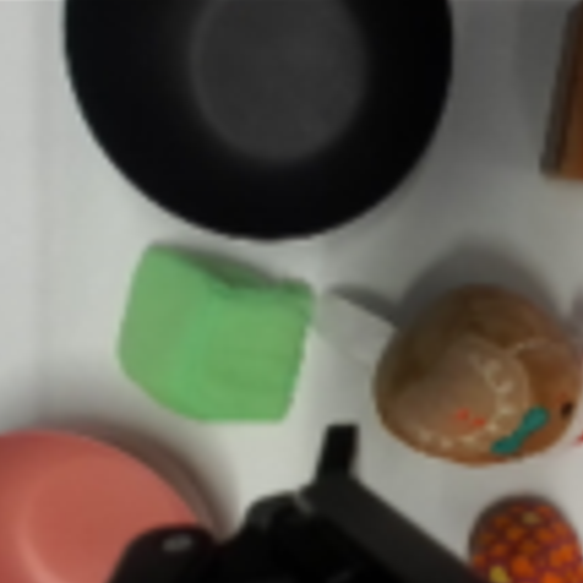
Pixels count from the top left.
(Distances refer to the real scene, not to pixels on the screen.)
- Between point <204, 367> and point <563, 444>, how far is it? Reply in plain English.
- Around 7.7 in.
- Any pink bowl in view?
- Yes.
